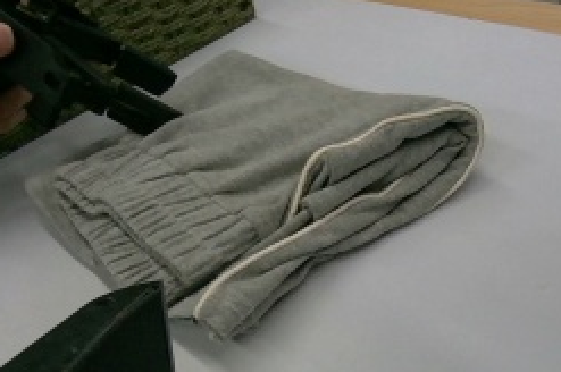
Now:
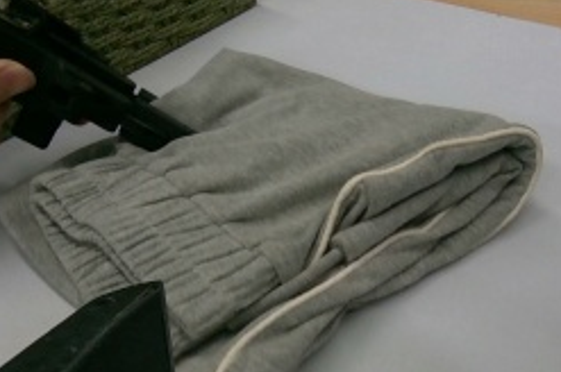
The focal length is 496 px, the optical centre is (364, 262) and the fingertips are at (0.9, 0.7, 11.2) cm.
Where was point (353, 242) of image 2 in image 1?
[317, 203]
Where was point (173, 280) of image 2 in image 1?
[171, 239]
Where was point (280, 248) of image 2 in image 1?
[259, 211]
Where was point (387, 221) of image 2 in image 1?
[347, 186]
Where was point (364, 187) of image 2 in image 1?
[326, 157]
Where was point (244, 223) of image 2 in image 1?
[231, 194]
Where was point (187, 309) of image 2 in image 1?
[182, 261]
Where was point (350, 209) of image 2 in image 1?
[316, 177]
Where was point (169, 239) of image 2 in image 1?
[167, 208]
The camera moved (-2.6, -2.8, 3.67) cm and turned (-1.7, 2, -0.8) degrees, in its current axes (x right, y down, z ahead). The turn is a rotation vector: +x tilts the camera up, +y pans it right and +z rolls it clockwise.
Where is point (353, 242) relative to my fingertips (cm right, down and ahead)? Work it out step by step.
Same point in image 1: (317, 203)
Lens distortion: small
Corrected for the turn = (317, 203) rotated by (1.7, -2, 0.8) degrees = (300, 187)
Parallax in y = 187 - 242 = -55 px
Pixels from centre = 187 - 262 = -75 px
Depth = (focal length * move down - pixels from centre * move ahead) / parallax = (496 * (-2.8) - (-75) * 3.67) / (-55) = (-1388.8 - (-275.25)) / (-55) = -1113.55 / (-55) = 20.2 cm
Right of the camera = (x - centre x) * depth / focal length = (353 - 364) * 20.2 / 496 = -0.4 cm
Down from the camera = (y - centre y) * depth / focal length = (242 - 262) * 20.2 / 496 = -0.8 cm
From the fingertips = (right, down, depth) - fingertips = (-0.4, -0.8, 20.2) - (0.9, 0.7, 11.2) = (-1.3, -1.5, 9.0) cm
Between the fingers? no
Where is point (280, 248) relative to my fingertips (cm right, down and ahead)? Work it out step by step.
Same point in image 1: (259, 211)
Lens distortion: small
Corrected for the turn = (259, 211) rotated by (1.7, -2, 0.8) degrees = (241, 194)
Parallax in y = 194 - 248 = -54 px
Pixels from centre = 194 - 262 = -68 px
Depth = (focal length * move down - pixels from centre * move ahead) / parallax = (496 * (-2.8) - (-68) * 3.67) / (-54) = (-1388.8 - (-249.56)) / (-54) = -1139.24 / (-54) = 21.1 cm
Right of the camera = (x - centre x) * depth / focal length = (280 - 364) * 21.1 / 496 = -3.6 cm
Down from the camera = (y - centre y) * depth / focal length = (248 - 262) * 21.1 / 496 = -0.6 cm
From the fingertips = (right, down, depth) - fingertips = (-3.6, -0.6, 21.1) - (0.9, 0.7, 11.2) = (-4.5, -1.3, 9.9) cm
Between the fingers? no
